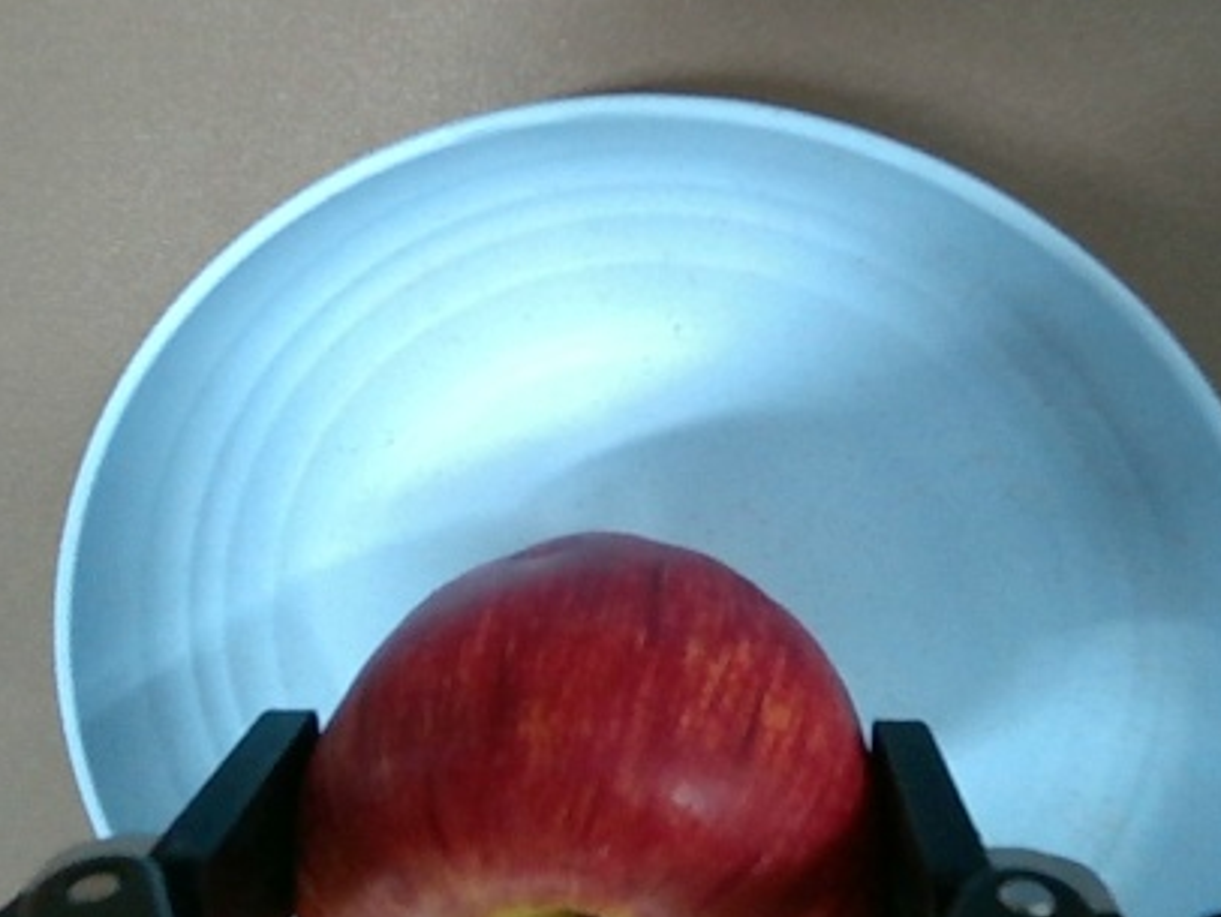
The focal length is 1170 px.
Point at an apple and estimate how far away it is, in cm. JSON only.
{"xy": [587, 804], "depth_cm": 11.6}
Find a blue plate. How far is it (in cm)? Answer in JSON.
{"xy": [750, 335], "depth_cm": 19.0}
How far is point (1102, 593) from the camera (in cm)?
19.1
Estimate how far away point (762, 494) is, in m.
0.20
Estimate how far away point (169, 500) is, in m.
0.20
